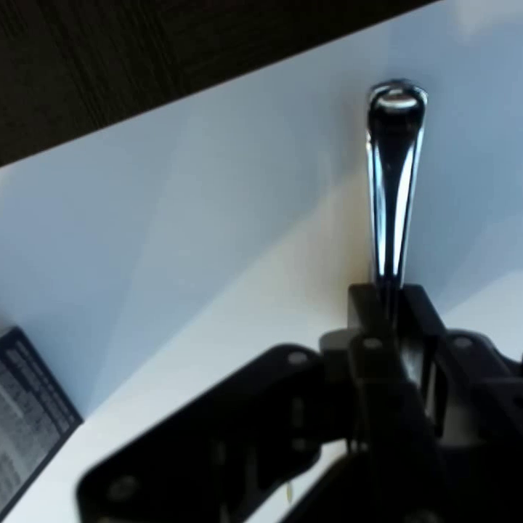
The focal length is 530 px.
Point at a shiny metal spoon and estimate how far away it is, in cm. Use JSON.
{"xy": [392, 174], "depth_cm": 15.6}
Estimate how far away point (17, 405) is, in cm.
17.2
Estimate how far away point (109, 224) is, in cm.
17.8
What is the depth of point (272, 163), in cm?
16.8
